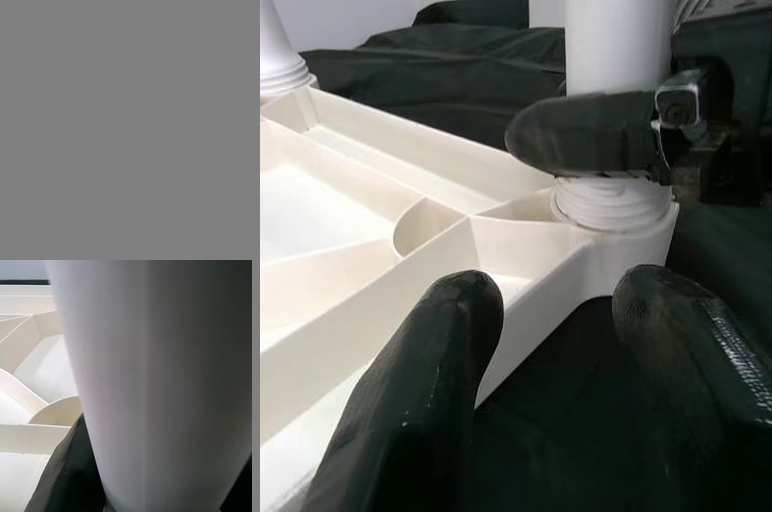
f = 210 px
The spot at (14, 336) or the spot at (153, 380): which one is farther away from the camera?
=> spot at (14, 336)
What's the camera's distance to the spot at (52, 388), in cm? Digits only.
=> 22.5
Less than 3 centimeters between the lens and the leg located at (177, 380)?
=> Nope.
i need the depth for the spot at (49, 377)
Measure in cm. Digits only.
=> 24.1
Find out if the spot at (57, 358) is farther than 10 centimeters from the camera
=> Yep.
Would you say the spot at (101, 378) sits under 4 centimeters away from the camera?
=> Nope.
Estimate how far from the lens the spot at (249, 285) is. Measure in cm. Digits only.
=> 3.7
